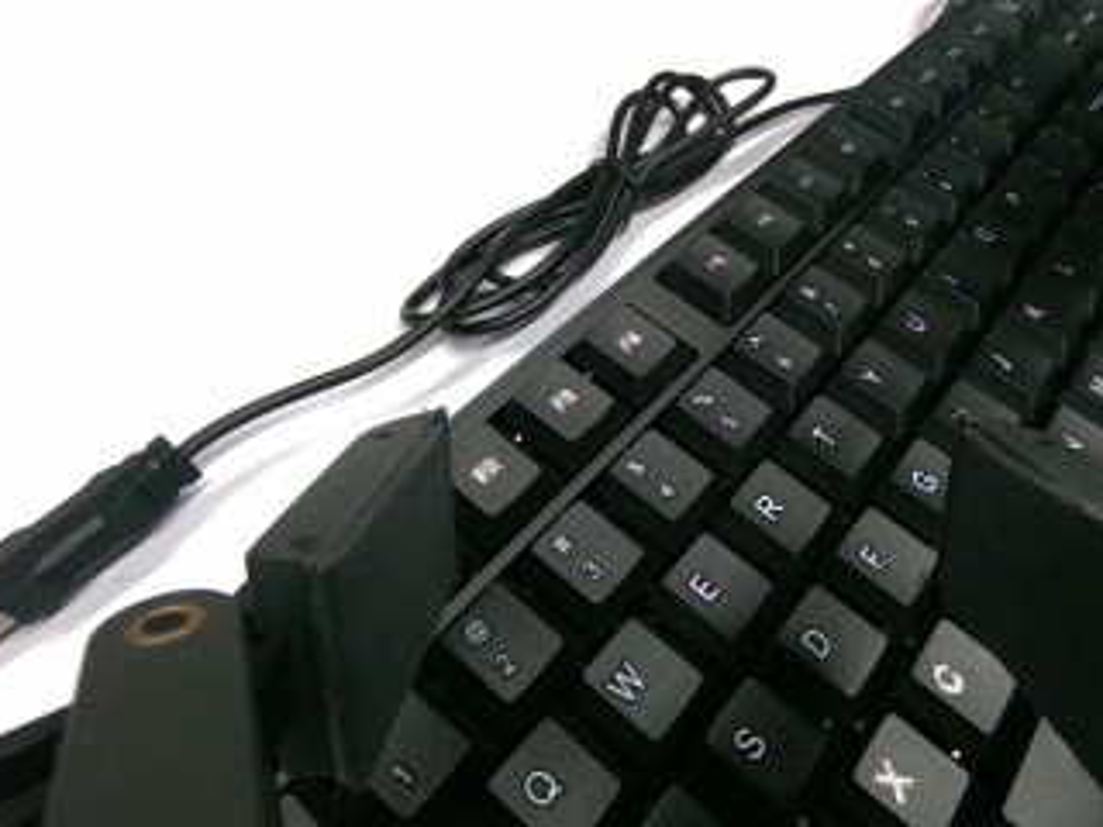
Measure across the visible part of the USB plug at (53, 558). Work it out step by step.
Real size ~ 1.2 cm
Edge pixels: (29, 528), (76, 587)
Apparent size = sqrt((76 - 29)**2 + (587 - 528)**2) = 75 px
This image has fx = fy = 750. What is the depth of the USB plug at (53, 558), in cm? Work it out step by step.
Depth = focal length * real size / apparent size = 750 * 1.2 / 75 = 12.0 cm
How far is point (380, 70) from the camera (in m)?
0.223
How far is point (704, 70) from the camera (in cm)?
24.0
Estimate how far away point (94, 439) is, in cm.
14.5
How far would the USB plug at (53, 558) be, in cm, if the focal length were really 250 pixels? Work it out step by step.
Depth = focal length * real size / apparent size = 250 * 1.2 / 75 = 4.0 cm
